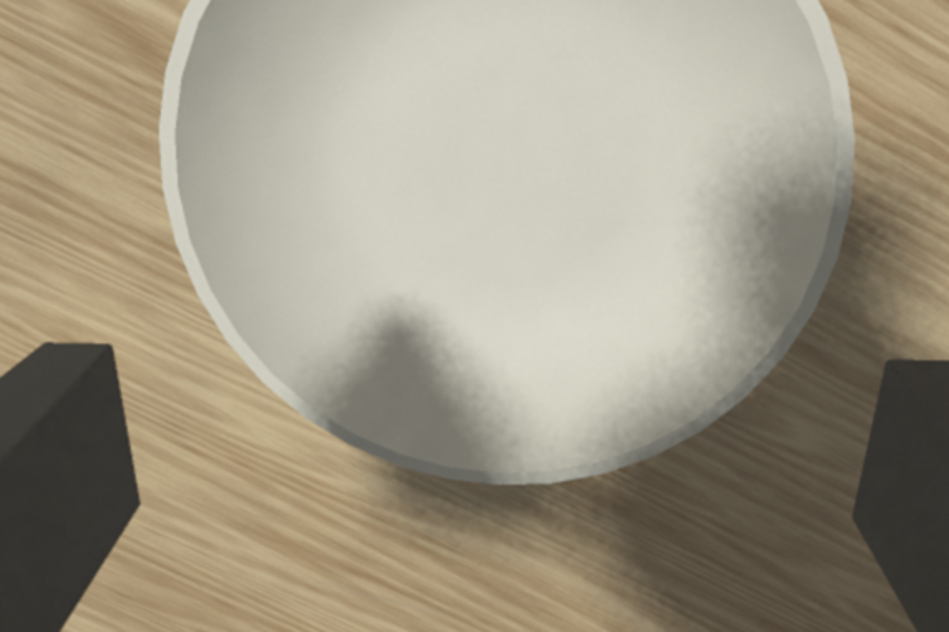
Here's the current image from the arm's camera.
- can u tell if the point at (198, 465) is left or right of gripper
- left
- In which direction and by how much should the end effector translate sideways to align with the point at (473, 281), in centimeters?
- left: 0.7 cm
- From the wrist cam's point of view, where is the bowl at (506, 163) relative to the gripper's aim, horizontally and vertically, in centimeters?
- right: 0.1 cm and up: 1.2 cm
